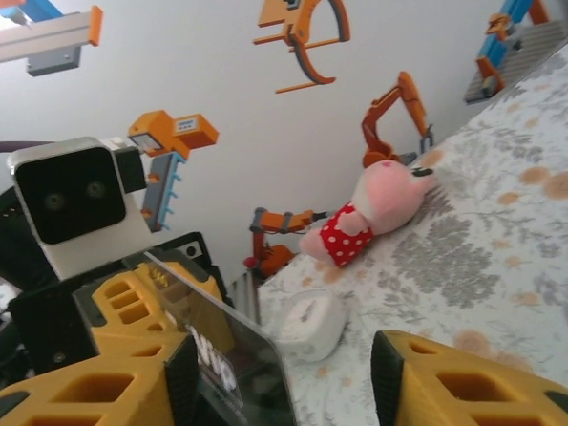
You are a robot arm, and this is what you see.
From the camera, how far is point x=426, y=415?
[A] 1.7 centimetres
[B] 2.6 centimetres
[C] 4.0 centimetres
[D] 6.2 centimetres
D
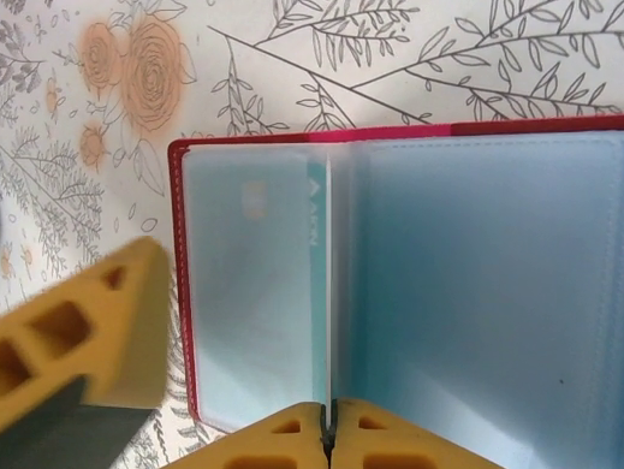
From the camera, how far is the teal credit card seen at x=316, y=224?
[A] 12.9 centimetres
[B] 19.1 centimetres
A
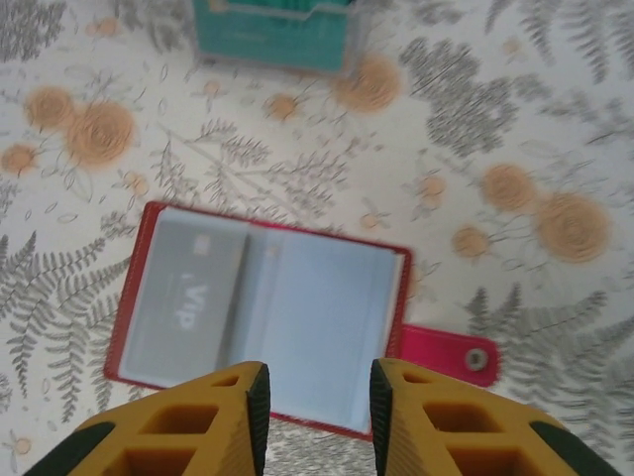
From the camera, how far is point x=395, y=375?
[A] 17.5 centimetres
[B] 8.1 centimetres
B
